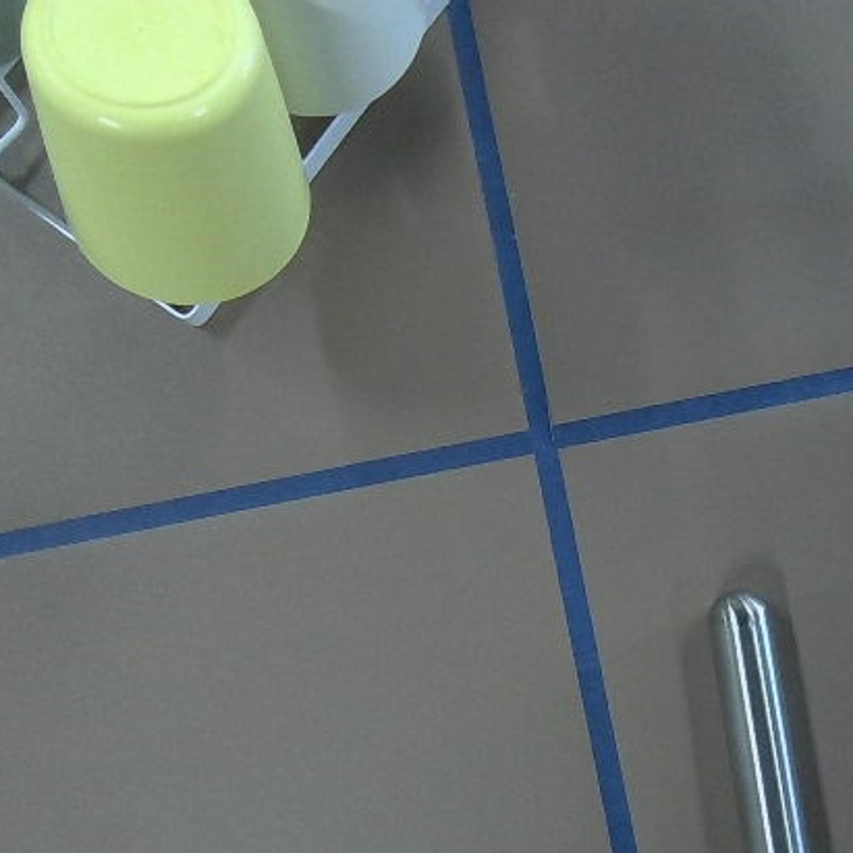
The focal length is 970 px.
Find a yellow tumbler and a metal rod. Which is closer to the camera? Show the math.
Yellow tumbler: pixel (164, 123), depth ≈ 23.8 cm
Metal rod: pixel (741, 617), depth ≈ 37.1 cm
Depths: 23.8 < 37.1
Closer: yellow tumbler
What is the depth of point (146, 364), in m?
0.388
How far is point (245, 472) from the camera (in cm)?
38.7
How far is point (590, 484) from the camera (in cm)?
38.8
